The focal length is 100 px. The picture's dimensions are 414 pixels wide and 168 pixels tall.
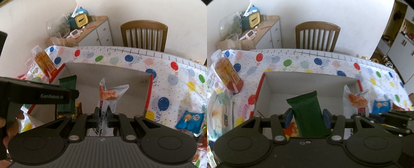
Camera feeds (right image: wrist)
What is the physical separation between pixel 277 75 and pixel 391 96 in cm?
53.3

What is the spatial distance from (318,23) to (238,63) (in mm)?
730

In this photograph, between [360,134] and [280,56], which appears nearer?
[360,134]

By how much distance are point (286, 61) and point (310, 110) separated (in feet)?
1.093

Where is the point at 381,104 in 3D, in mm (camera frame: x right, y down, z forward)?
(283, 63, 291)

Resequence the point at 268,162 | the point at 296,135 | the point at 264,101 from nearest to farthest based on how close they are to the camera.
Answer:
the point at 268,162 → the point at 296,135 → the point at 264,101

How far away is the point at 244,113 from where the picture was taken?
26.3 centimetres

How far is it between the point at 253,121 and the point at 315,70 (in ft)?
1.146

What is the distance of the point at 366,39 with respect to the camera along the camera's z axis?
3.136 ft

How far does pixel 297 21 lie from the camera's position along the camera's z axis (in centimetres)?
84.4

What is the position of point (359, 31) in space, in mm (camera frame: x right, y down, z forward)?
(606, -668, 885)

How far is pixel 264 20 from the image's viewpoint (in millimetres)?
749

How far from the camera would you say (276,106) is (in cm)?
29.8

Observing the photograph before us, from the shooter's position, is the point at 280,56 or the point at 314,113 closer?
the point at 314,113

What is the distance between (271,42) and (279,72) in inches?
25.62

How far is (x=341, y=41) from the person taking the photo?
102.5 centimetres

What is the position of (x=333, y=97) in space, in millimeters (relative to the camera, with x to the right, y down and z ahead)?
(87, 35, 332)

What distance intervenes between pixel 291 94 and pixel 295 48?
96.0cm

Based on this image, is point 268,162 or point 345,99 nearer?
point 268,162

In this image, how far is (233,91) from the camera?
0.291 meters

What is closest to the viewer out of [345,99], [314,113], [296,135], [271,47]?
[314,113]

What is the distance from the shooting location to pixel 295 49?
1.546ft

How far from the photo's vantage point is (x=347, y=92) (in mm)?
171
